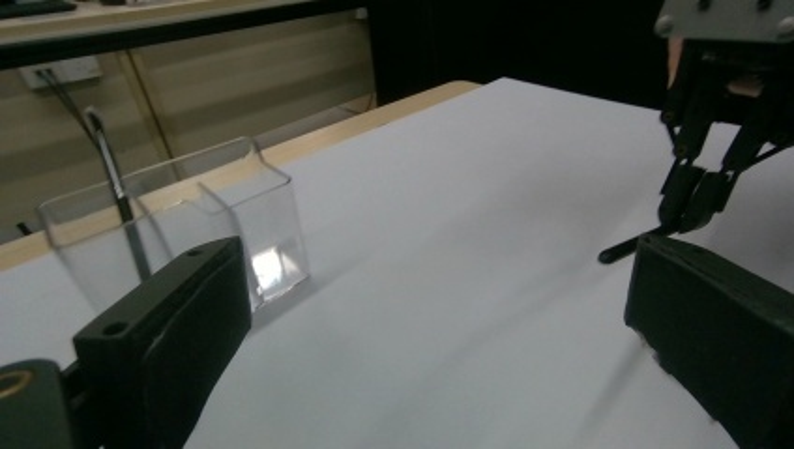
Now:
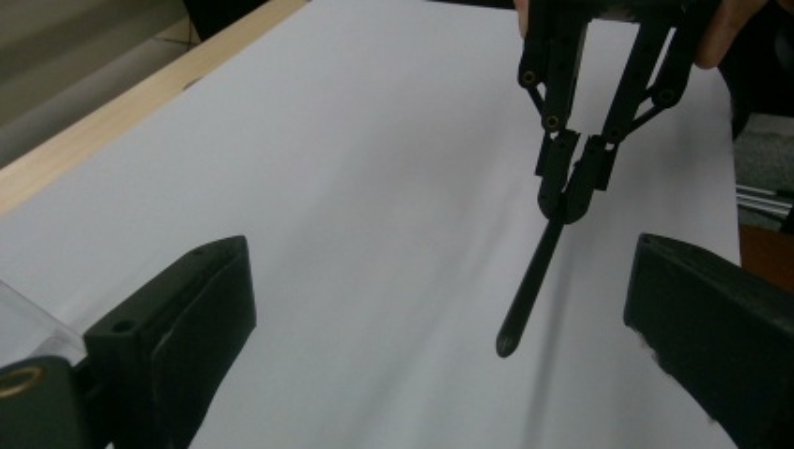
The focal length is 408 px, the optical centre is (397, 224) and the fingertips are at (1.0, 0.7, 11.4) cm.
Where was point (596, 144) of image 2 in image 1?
[716, 174]
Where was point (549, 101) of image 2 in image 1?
[682, 134]
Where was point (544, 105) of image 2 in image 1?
[677, 138]
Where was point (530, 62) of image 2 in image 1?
[672, 105]
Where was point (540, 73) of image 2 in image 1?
[678, 115]
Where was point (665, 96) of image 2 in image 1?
[779, 137]
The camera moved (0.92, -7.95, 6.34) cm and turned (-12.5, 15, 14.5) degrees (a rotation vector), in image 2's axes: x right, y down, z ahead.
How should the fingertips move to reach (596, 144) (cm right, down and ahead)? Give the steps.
Match in image 1: (716, 174)
Lens distortion: small
Without the rotation = (716, 174) rotated by (12.5, -15, -14.5) degrees = (555, 34)
Parallax in y = 34 - 144 = -110 px
Pixels from centre = 34 - 224 = -190 px
Depth = (focal length · move down - pixels from centre · move ahead) / parallax = (408 · (-7.95) - (-190) · 6.34) / (-110) = (-3243.6 - (-1204.6)) / (-110) = -2039 / (-110) = 18.5 cm
Right of the camera = (x - centre x) · depth / focal length = (596 - 397) · 18.5 / 408 = 9.0 cm
Down from the camera = (y - centre y) · depth / focal length = (144 - 224) · 18.5 / 408 = -3.6 cm
From the fingertips = (right, down, depth) - fingertips = (9.0, -3.6, 18.5) - (1.0, 0.7, 11.4) = (8.0, -4.3, 7.1) cm
Between the fingers? no
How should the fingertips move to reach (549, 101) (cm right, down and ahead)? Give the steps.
Match in image 1: (682, 134)
Lens distortion: small
Without the rotation = (682, 134) rotated by (12.5, -15, -14.5) degrees = (523, -1)
Parallax in y = -1 - 101 = -102 px
Pixels from centre = -1 - 224 = -225 px
Depth = (focal length · move down - pixels from centre · move ahead) / parallax = (408 · (-7.95) - (-225) · 6.34) / (-102) = (-3243.6 - (-1426.5)) / (-102) = -1817.1 / (-102) = 17.8 cm
Right of the camera = (x - centre x) · depth / focal length = (549 - 397) · 17.8 / 408 = 6.6 cm
Down from the camera = (y - centre y) · depth / focal length = (101 - 224) · 17.8 / 408 = -5.4 cm
From the fingertips = (right, down, depth) - fingertips = (6.6, -5.4, 17.8) - (1.0, 0.7, 11.4) = (5.6, -6.1, 6.4) cm
Between the fingers? no
